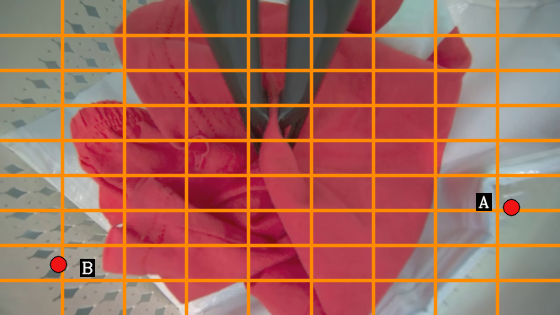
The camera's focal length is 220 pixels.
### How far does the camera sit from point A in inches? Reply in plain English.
6.0 in or so.

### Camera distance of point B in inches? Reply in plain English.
I'd say 4.6 in.

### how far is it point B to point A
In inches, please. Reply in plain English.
Best guess: 12.0 in.

